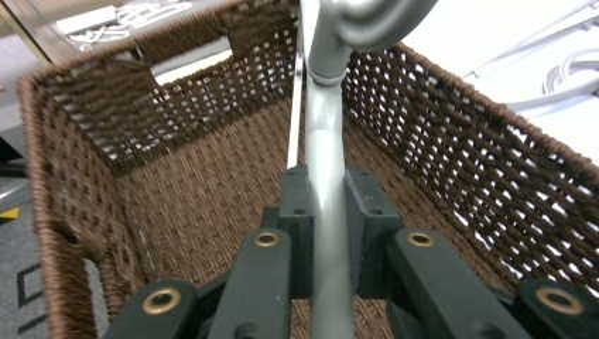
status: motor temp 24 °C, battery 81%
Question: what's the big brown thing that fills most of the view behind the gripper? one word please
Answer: basket

Question: Which one is closer up, the spot at pixel (214,96) or the rough brown woven basket at (452,141)?
Answer: The rough brown woven basket at (452,141).

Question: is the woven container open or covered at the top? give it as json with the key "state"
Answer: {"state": "open"}

Question: how far away is the rough brown woven basket at (452,141) from the spot at pixel (16,235)
Answer: Approx. 143 cm.

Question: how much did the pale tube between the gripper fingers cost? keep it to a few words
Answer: can't tell from the photo

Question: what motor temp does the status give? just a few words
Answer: 24 °C

